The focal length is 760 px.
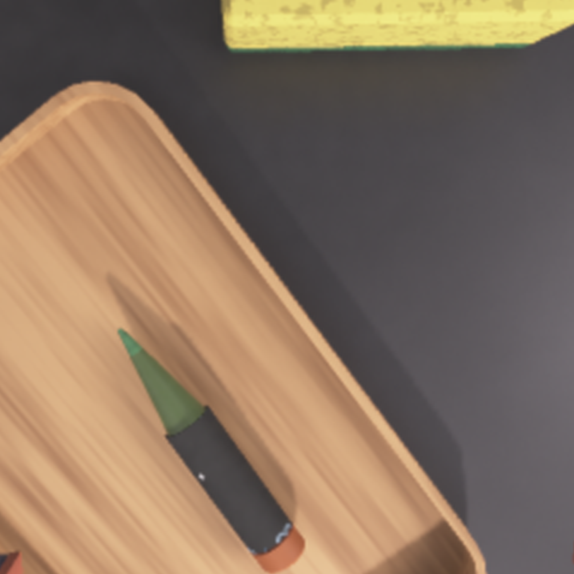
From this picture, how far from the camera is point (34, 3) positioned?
0.225 m

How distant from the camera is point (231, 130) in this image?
0.765ft

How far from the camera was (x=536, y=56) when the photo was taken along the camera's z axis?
237mm

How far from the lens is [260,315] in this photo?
0.238m

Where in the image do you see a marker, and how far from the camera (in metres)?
(219,467), 0.226 metres

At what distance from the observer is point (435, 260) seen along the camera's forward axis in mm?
242

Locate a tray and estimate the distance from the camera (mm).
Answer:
[82, 457], 240 mm

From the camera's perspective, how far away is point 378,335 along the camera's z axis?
0.244 metres

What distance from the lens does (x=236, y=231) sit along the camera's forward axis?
0.718 ft
